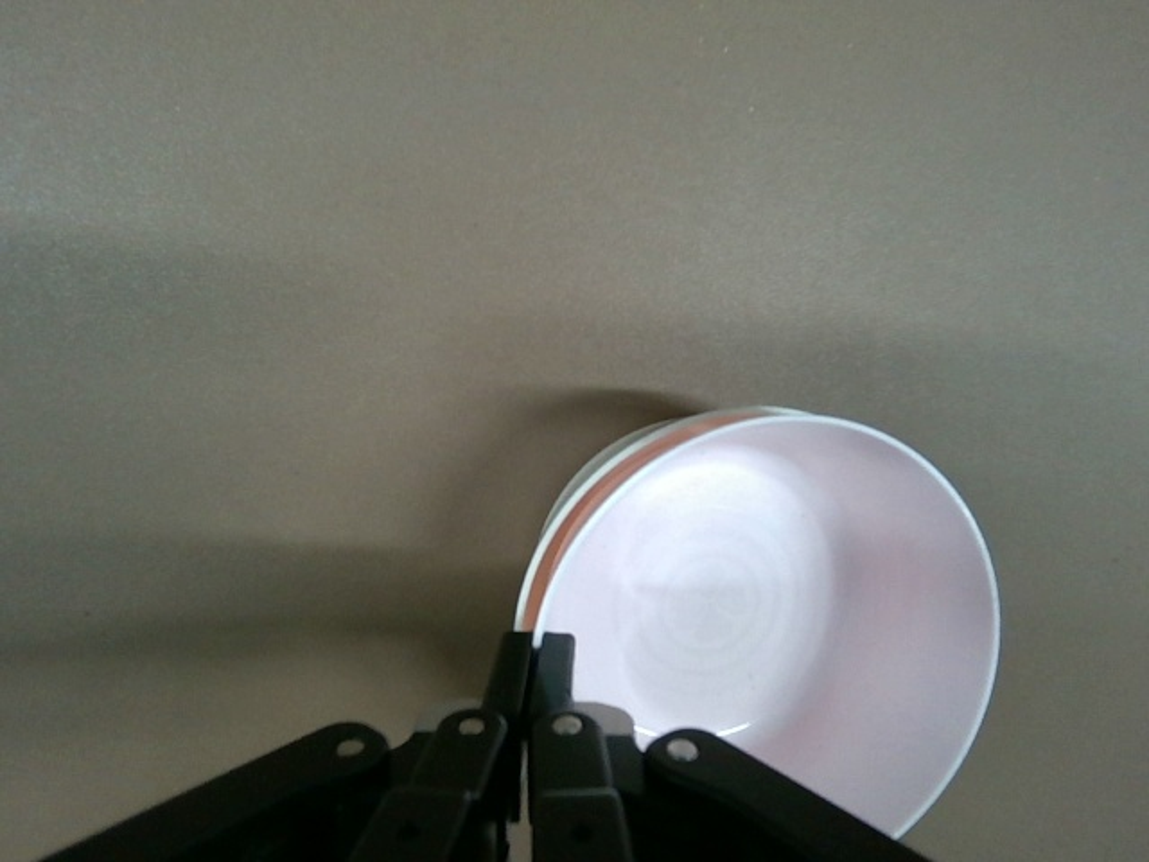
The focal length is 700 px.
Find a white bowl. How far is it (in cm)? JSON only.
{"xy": [767, 582], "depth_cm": 20.3}
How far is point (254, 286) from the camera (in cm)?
17.9
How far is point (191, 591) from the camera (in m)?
0.19
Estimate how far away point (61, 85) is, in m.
0.16
